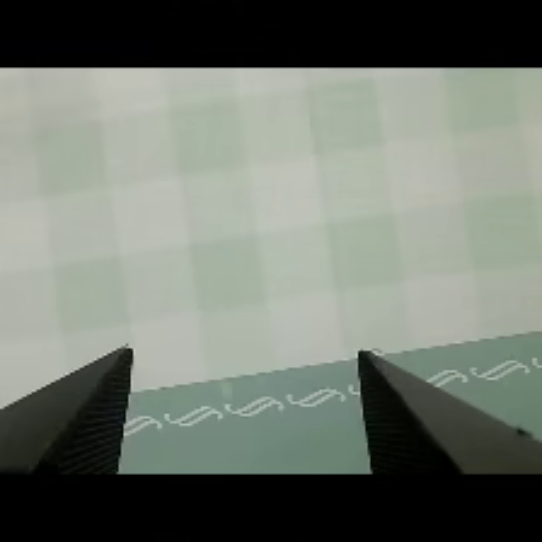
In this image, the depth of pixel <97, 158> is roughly 33 cm.
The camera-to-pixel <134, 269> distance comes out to 33 cm.
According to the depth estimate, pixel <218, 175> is 33 cm from the camera.
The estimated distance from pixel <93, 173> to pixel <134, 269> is 6 cm.
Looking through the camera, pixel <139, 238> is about 33 cm away.
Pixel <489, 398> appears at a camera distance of 33 cm.
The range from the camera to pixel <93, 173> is 33 cm.
